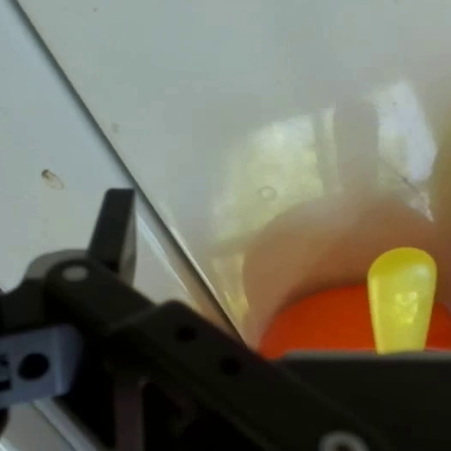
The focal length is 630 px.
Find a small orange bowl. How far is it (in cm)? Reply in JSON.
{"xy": [282, 322], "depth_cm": 28.2}
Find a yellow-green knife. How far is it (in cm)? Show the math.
Position in the image: (402, 291)
Edges: (368, 300), (434, 300)
Apparent size = 434 − 368 = 66 px
Real size ≈ 2.2 cm
Depth = focal length × real size ÷ apparent size = 630 × 2.2 ÷ 66 = 21.0 cm
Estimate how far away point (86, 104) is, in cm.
25.0
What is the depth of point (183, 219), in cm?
27.5
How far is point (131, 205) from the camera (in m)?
0.15
